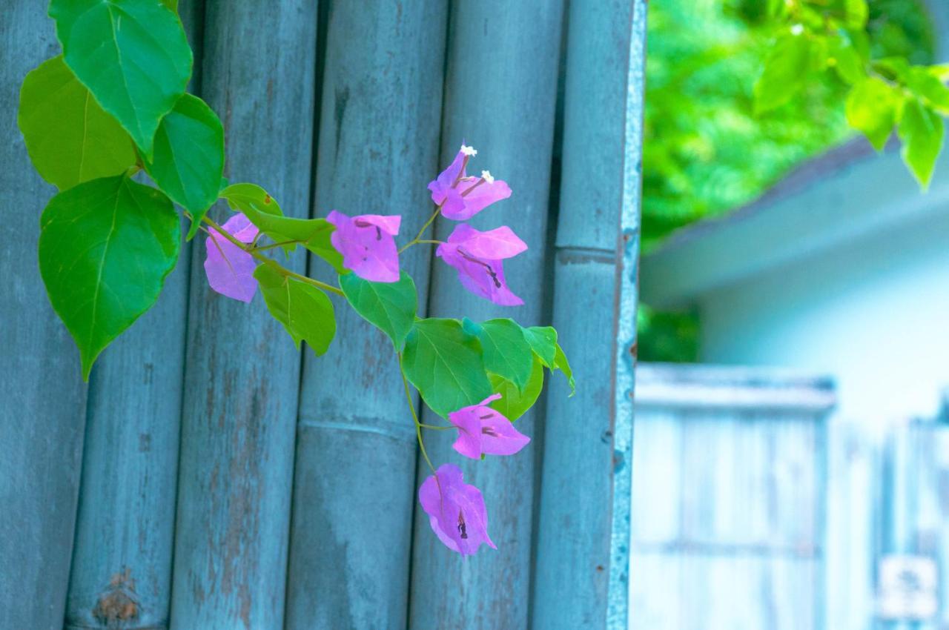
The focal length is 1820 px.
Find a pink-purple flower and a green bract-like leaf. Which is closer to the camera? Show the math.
Pink-purple flower: pixel (456, 511), depth ≈ 92.5 cm
Green bract-like leaf: pixel (105, 257), depth ≈ 80.1 cm
Comparison: 80.1 < 92.5
Closer to the camera: green bract-like leaf
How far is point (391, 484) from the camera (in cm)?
116.8
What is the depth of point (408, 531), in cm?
118.2
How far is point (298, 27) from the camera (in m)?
1.18
